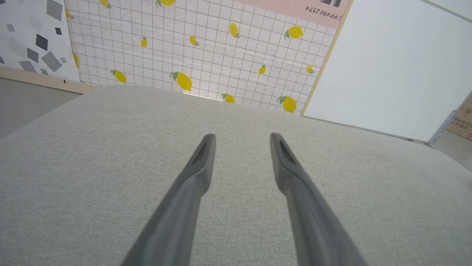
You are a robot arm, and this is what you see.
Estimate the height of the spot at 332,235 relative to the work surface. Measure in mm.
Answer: 151 mm
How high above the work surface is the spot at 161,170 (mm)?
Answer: 0 mm
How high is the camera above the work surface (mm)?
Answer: 204 mm
